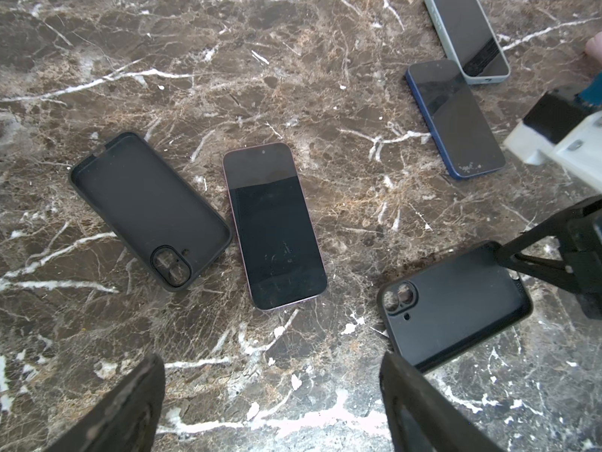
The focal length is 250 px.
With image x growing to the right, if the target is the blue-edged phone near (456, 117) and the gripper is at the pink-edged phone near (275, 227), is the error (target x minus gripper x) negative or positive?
positive
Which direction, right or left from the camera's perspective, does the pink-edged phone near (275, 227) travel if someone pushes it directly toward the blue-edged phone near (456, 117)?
right
